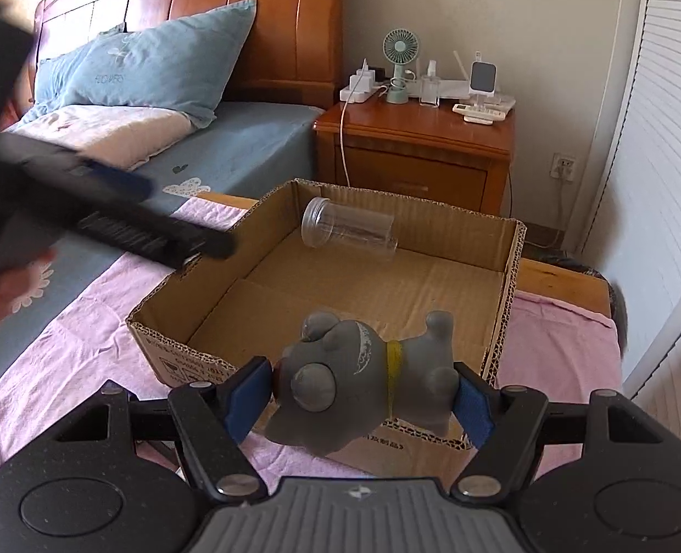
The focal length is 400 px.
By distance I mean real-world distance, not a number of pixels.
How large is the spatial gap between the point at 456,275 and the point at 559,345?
12.4cm

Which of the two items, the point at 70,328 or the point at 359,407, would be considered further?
the point at 70,328

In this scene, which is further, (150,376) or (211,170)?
(211,170)

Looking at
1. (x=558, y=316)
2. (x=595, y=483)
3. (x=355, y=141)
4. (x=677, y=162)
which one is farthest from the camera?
(x=355, y=141)

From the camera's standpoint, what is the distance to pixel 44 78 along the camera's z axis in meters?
1.37

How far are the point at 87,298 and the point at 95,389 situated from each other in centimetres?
13.7

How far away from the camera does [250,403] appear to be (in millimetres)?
111

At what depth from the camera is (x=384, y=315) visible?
357 millimetres

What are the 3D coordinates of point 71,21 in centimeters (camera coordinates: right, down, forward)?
(-125.3, -115.5, 129.1)

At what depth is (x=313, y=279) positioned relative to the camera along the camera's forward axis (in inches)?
15.67

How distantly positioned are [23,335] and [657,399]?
3.145ft

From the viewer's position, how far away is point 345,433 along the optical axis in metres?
0.12

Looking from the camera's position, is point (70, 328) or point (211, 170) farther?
point (211, 170)

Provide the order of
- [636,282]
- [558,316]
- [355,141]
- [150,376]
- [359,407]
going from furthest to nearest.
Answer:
1. [355,141]
2. [636,282]
3. [558,316]
4. [150,376]
5. [359,407]

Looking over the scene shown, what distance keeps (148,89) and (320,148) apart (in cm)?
52.3

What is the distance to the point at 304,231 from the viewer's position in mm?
407

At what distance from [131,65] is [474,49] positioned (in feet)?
3.34

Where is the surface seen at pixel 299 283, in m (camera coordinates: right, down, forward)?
(-0.040, 0.007, 0.395)

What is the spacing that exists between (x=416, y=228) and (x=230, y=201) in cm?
27.1

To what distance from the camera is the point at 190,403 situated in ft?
0.28

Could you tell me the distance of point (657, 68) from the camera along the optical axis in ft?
2.12

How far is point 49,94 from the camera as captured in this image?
1360mm

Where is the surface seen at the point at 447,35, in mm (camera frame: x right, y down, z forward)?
(310, -718, 1031)
